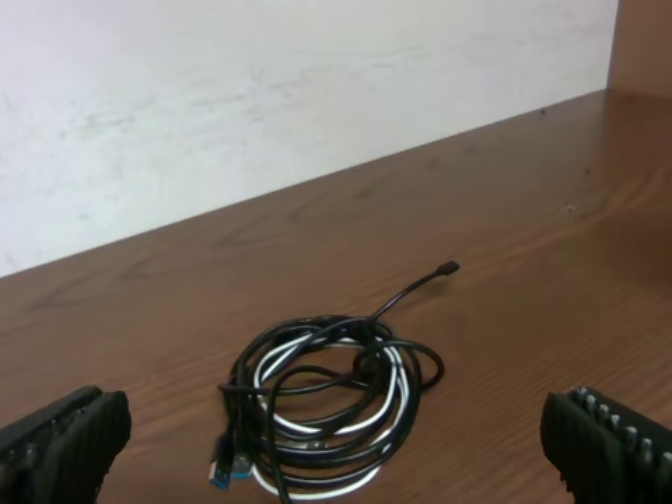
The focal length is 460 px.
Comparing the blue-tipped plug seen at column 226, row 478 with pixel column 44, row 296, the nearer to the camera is the blue-tipped plug seen at column 226, row 478.
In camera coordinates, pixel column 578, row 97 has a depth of 35.8 in.
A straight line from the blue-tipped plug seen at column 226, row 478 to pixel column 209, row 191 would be 16.2 in long.
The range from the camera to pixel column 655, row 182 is 21.8 in.
